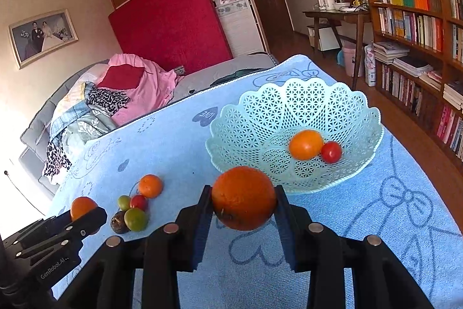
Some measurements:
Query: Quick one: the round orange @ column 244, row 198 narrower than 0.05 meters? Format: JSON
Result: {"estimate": true}
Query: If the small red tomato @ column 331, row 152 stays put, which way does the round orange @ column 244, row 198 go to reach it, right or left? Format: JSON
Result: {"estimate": "right"}
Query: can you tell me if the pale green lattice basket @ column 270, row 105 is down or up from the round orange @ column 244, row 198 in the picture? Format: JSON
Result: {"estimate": "up"}
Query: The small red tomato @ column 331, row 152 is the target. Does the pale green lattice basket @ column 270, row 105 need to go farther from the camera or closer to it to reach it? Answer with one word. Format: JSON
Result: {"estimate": "closer"}
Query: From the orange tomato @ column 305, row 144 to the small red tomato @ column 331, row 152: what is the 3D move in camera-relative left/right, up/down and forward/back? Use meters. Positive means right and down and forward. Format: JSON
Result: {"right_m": 0.029, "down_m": 0.009, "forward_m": -0.010}
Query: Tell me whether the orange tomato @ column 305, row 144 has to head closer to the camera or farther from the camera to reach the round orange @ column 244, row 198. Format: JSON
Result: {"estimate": "closer"}
